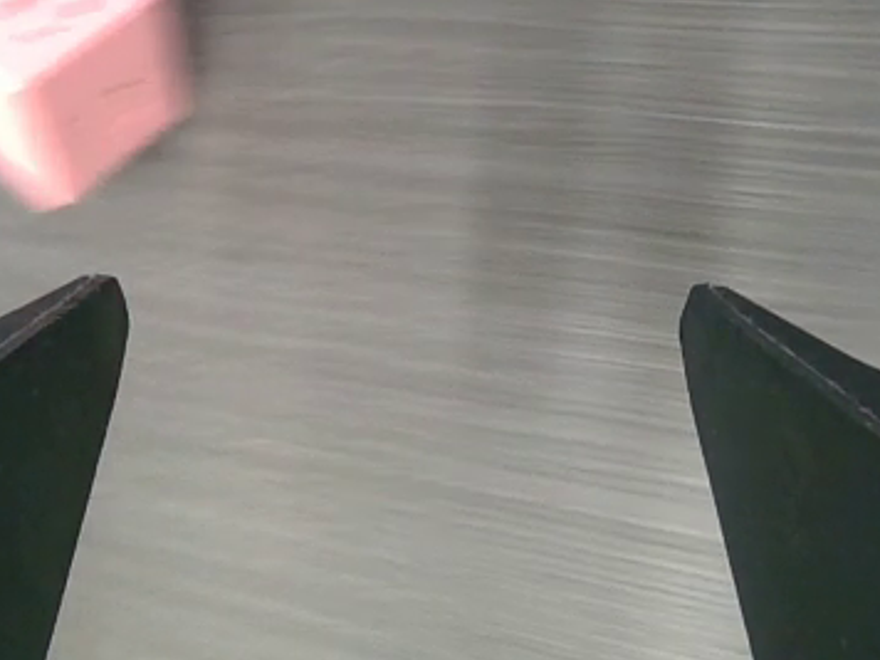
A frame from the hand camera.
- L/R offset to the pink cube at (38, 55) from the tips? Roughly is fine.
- Left 10cm.
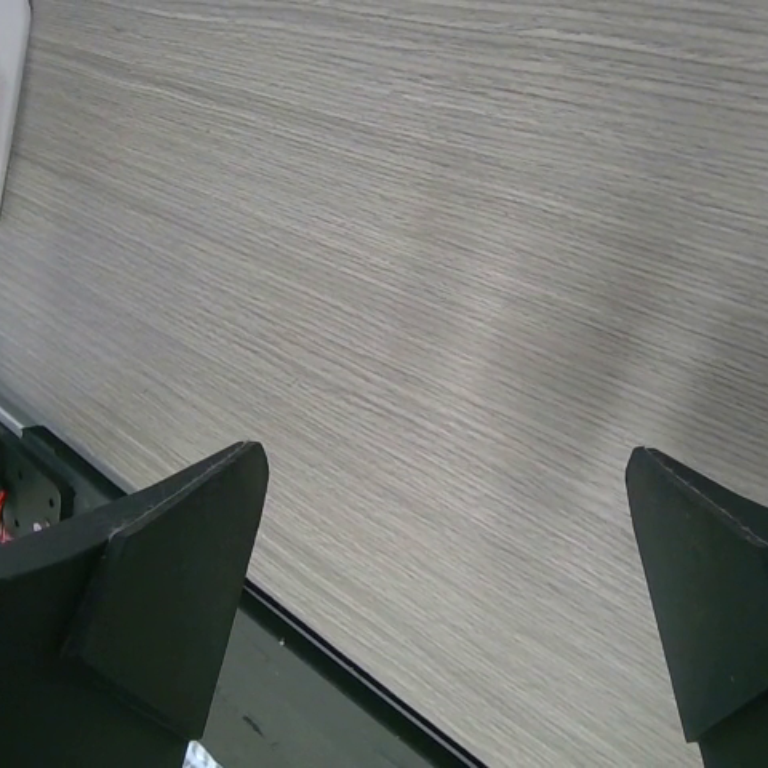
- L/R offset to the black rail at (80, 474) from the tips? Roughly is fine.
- Left 24cm.
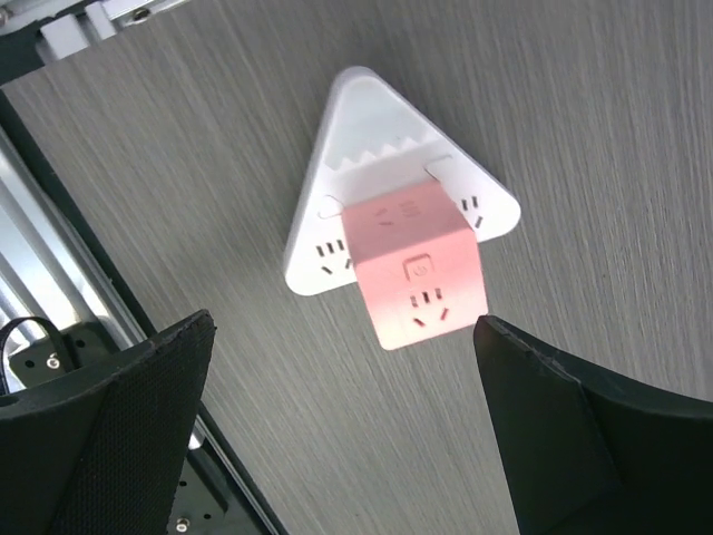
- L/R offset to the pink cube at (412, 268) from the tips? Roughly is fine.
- Right 3cm.
